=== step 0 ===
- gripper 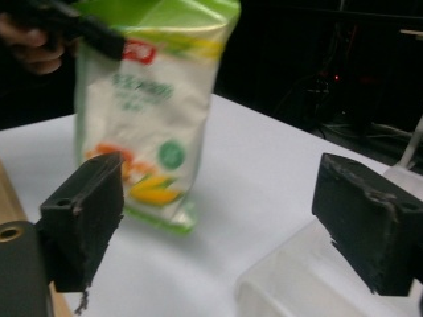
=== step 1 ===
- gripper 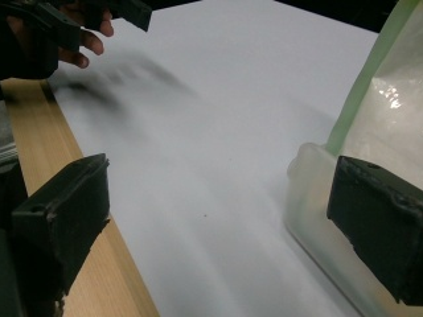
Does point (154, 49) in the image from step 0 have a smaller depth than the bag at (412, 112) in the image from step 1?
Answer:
no
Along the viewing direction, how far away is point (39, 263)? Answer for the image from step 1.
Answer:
about 0.06 metres
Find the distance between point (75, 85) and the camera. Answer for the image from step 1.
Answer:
about 0.38 metres
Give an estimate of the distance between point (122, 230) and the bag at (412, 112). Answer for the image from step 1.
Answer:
about 0.19 metres
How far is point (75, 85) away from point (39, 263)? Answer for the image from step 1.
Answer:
about 0.37 metres
